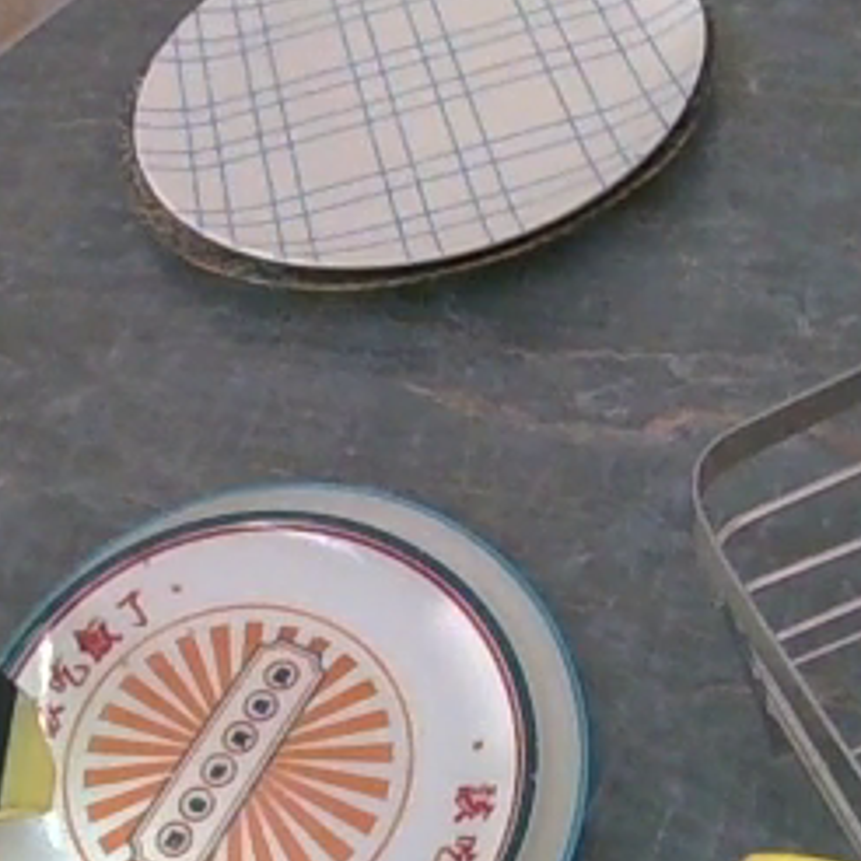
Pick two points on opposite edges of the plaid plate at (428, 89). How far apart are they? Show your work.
Actual size ≈ 25.4 cm
Edge pixels: (132, 158), (708, 25)
Apparent size = √((708 - 132)² + (158 - 25)²) = 591 px
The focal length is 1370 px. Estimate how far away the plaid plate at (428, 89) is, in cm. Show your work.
Depth = focal length · actual size / apparent size = 1370 · 25.4 / 591 = 58.9 cm
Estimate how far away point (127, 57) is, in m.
0.730
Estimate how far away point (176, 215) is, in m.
0.588
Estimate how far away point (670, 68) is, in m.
0.566
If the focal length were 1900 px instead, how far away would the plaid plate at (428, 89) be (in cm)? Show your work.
Depth = focal length · actual size / apparent size = 1900 · 25.4 / 591 = 81.7 cm
